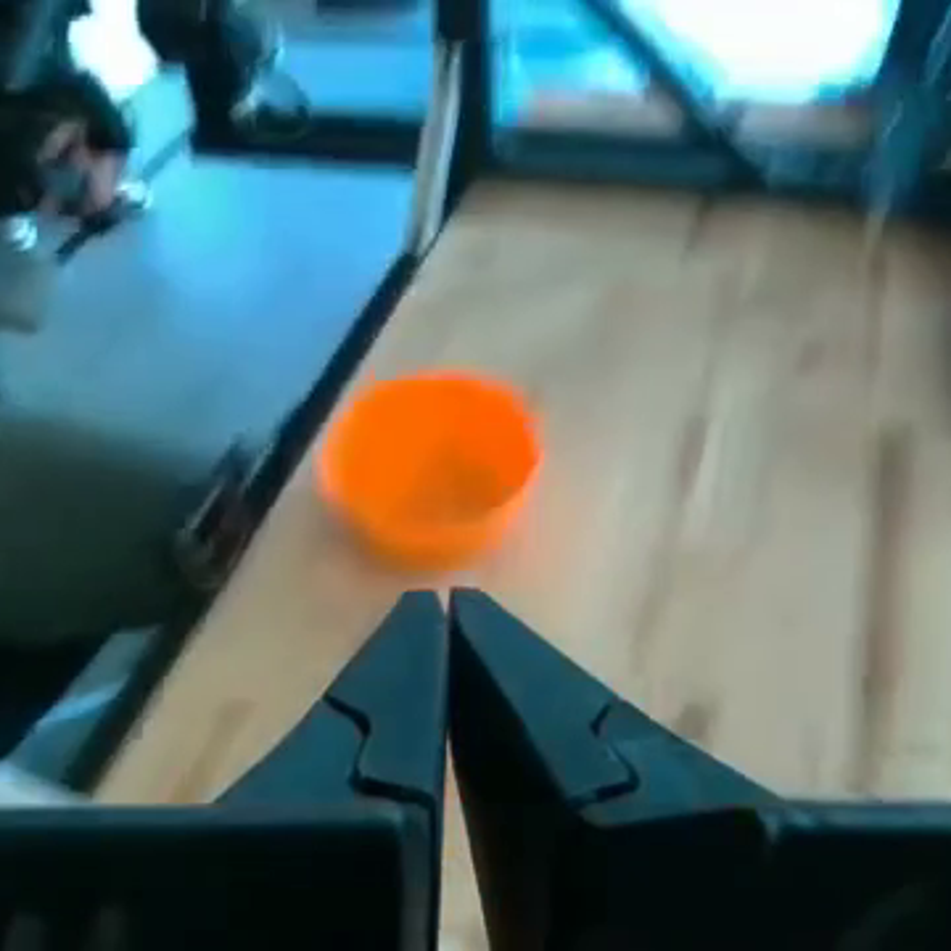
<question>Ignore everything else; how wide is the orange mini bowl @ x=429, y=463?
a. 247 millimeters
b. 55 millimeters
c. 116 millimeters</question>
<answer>c</answer>
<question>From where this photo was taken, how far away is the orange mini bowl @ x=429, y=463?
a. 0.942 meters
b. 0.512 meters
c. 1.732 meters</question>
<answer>b</answer>
